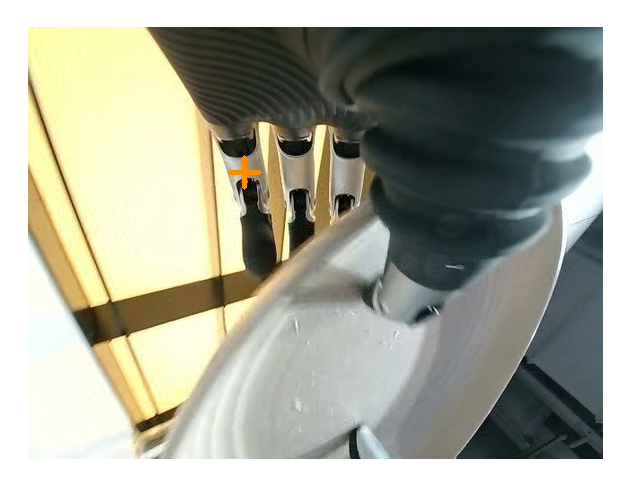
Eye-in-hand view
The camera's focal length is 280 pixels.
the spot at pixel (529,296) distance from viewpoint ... 20.0 centimetres
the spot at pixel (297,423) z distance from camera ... 15.1 centimetres
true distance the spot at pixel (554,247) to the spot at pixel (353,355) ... 14.3 centimetres
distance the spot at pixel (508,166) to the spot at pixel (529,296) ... 19.0 centimetres
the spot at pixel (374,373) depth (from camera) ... 17.6 centimetres
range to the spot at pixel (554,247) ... 17.6 centimetres
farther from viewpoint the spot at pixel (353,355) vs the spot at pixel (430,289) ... the spot at pixel (353,355)
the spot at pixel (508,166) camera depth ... 5.3 centimetres
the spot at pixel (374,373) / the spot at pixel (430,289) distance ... 11.1 centimetres
